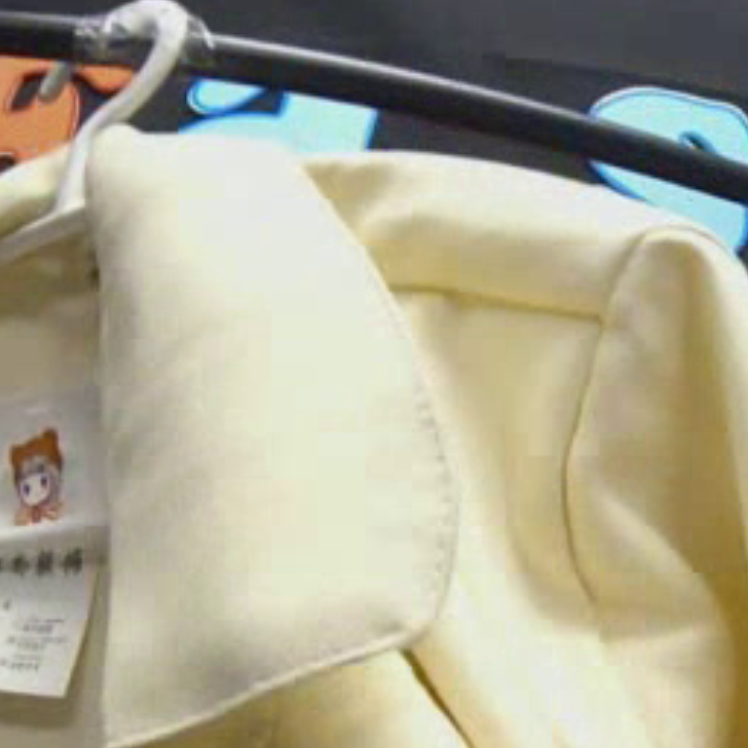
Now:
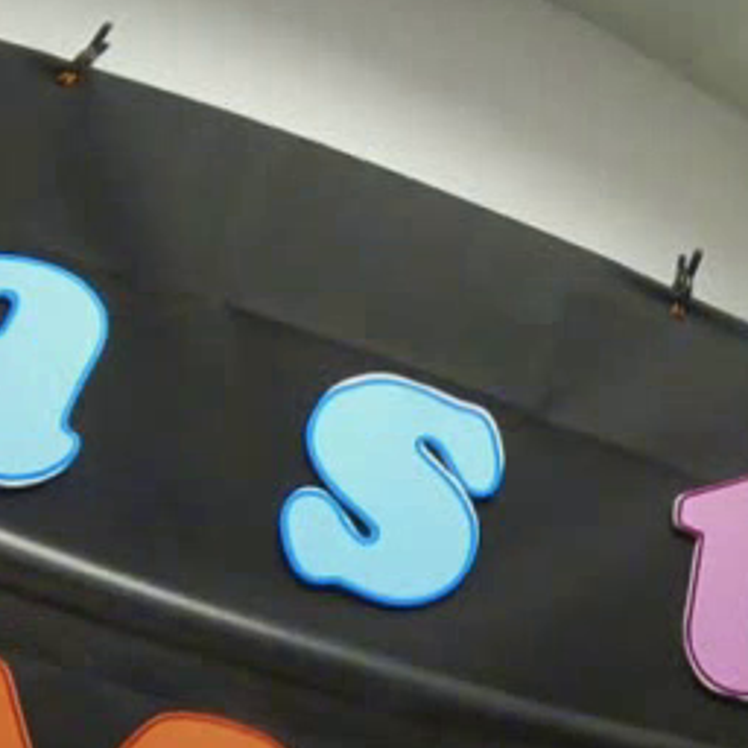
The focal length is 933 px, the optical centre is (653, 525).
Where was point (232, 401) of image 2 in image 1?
[511, 128]
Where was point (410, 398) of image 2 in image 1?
[666, 103]
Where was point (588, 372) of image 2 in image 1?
out of view
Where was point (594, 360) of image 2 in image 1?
out of view
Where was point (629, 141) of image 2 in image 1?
out of view
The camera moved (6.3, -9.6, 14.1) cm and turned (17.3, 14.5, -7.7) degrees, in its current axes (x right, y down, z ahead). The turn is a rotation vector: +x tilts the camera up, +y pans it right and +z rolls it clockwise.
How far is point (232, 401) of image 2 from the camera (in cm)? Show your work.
Same point in image 1: (511, 128)
Lens distortion: too large to triangulate
Estimated depth ≈ 84.8 cm
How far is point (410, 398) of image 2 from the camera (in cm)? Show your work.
Same point in image 1: (666, 103)
Lens distortion: too large to triangulate
Estimated depth ≈ 94.0 cm
